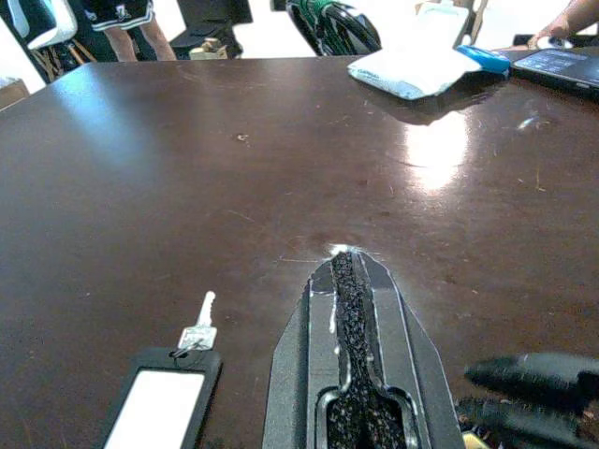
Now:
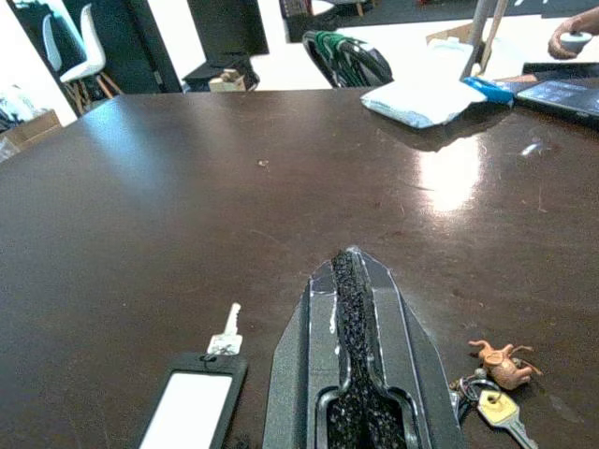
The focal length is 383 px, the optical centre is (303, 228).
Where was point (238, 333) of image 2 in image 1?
[212, 325]
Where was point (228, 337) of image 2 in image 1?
[201, 329]
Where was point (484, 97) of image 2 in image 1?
[478, 66]
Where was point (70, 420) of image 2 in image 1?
[23, 425]
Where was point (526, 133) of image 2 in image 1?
[523, 105]
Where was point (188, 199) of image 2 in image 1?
[161, 177]
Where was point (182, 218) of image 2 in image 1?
[154, 197]
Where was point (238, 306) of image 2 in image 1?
[212, 295]
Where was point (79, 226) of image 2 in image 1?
[41, 207]
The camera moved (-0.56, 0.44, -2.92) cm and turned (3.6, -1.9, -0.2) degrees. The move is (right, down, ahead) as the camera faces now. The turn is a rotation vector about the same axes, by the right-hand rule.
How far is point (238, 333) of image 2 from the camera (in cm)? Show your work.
In image 1: (212, 325)
Lens distortion: small
Without the rotation = (212, 325) rotated by (-3.6, 1.9, 0.2) degrees = (223, 350)
Parallax in y = 350 − 333 = 17 px
Pixels from centre = 350 − 228 = 122 px
Depth = (focal length × move down − pixels from centre × move ahead) / parallax = (383 × 0.44 − 122 × (-2.92)) / 17 = (168.52 − (-356.24)) / 17 = 524.76 / 17 = 30.9 cm
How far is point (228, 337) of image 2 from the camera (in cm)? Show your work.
In image 1: (201, 329)
Lens distortion: small
Without the rotation = (201, 329) rotated by (-3.6, 1.9, 0.2) degrees = (212, 354)
Parallax in y = 354 − 337 = 17 px
Pixels from centre = 354 − 228 = 126 px
Depth = (focal length × move down − pixels from centre × move ahead) / parallax = (383 × 0.44 − 126 × (-2.92)) / 17 = (168.52 − (-367.92)) / 17 = 536.44 / 17 = 31.6 cm
